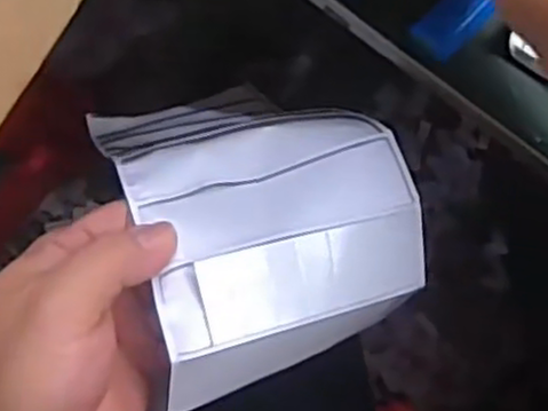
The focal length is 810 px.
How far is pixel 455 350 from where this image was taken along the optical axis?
42.77 inches

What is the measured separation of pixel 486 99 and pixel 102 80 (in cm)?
75.7

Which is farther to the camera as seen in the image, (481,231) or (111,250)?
(481,231)

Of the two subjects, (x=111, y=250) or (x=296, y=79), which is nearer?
(x=111, y=250)

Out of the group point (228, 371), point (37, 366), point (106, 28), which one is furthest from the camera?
point (106, 28)

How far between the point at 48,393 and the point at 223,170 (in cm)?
12.5

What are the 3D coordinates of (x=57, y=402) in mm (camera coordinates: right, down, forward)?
(-85, 77, 313)

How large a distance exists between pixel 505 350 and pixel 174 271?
2.715ft

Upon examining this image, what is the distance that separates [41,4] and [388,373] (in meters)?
0.85

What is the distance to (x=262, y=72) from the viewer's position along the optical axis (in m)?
1.09

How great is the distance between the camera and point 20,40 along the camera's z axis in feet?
1.09

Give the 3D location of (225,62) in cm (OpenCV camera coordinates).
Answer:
(-6.4, -19.1, 108.1)

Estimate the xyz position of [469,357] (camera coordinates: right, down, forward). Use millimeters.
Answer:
(261, 204, 1081)

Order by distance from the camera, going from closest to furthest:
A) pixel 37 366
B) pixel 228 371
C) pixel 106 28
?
1. pixel 37 366
2. pixel 228 371
3. pixel 106 28

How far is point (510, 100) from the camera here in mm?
377

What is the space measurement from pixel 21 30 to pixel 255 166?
0.383 feet

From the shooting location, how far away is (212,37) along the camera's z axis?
3.495ft

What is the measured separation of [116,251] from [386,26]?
154mm

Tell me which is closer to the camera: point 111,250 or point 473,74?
point 111,250

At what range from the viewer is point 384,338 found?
1.08 m

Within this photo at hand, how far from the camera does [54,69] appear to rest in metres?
1.02

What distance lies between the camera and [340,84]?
1067mm

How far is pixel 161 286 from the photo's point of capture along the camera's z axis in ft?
1.10
